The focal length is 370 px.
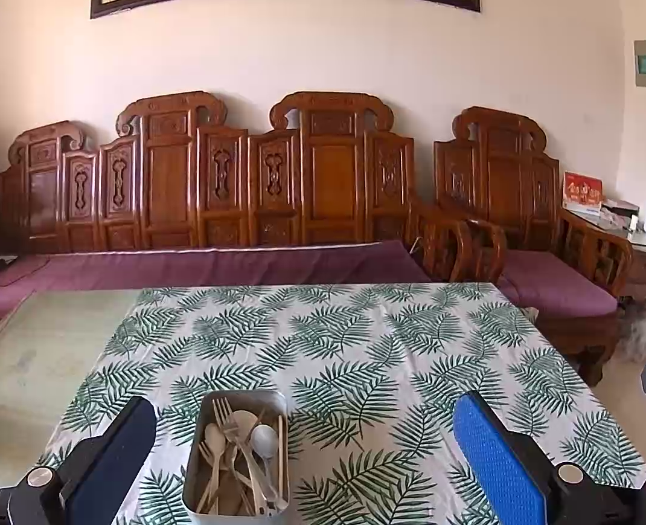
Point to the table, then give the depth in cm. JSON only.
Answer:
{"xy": [23, 359], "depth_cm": 58.8}

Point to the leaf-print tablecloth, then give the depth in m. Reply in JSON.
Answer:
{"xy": [367, 353], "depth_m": 0.687}

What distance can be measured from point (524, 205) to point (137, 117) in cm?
184.2

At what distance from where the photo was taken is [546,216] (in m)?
1.610

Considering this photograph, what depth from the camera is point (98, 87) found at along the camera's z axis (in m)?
1.376

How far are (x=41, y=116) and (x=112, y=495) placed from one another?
205.8 centimetres

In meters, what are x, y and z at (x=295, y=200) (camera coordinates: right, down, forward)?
(-0.114, -0.262, 1.545)

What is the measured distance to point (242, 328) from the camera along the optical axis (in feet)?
2.470

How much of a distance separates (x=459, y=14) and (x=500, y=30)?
0.229 m

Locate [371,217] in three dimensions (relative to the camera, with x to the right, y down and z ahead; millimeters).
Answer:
(208, -195, 1579)

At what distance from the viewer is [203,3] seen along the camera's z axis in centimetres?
129.6

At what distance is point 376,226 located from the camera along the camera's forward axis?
1590 millimetres

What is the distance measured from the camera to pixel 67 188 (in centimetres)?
145.5

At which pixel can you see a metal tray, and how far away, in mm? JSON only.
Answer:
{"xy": [240, 524], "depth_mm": 318}

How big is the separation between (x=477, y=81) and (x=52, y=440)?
1937mm

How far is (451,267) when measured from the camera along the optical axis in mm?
1136

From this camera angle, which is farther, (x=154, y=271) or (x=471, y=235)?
(x=154, y=271)

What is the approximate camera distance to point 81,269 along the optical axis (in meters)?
1.292

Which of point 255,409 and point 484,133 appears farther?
point 484,133

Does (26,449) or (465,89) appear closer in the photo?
(26,449)
